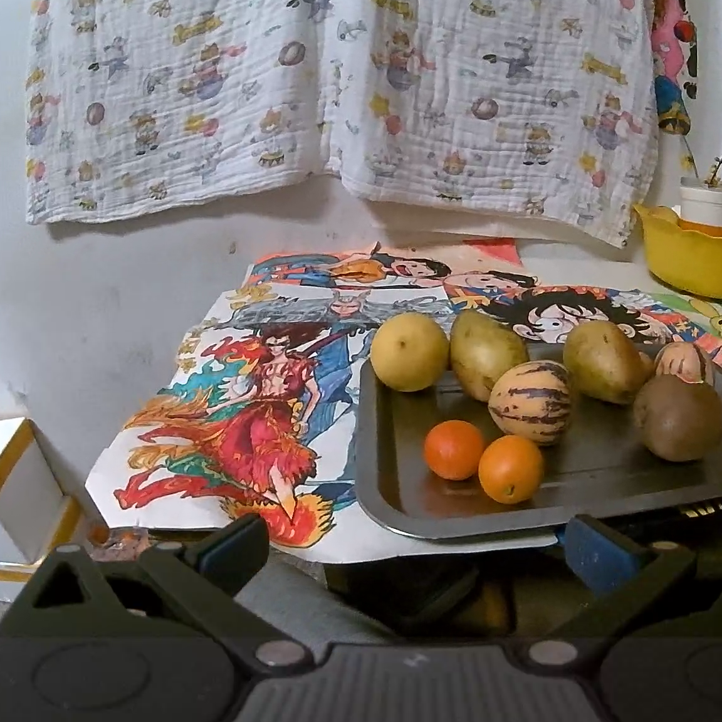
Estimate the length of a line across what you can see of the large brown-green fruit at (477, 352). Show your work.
True span ≈ 4.6 cm
Endpoints: (455, 375), (503, 326)
Span in the image = sqrt((503 - 455)^2 + (375 - 326)^2) = 69 px
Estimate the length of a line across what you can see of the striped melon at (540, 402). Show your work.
True span ≈ 4.7 cm
Endpoints: (489, 402), (570, 402)
Span in the image = 570 - 489 = 81 px
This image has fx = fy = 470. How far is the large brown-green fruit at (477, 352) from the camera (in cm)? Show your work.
Depth = focal length * true span / span in the image = 470 * 4.6 / 69 = 31.3 cm
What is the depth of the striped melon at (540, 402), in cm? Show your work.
Depth = focal length * true span / span in the image = 470 * 4.7 / 81 = 27.3 cm
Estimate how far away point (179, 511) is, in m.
0.200
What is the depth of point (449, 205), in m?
0.580
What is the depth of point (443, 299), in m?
0.491
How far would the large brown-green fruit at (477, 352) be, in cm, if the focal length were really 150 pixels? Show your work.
Depth = focal length * true span / span in the image = 150 * 4.6 / 69 = 10.0 cm
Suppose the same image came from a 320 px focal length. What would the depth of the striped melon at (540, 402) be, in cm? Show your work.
Depth = focal length * true span / span in the image = 320 * 4.7 / 81 = 18.6 cm
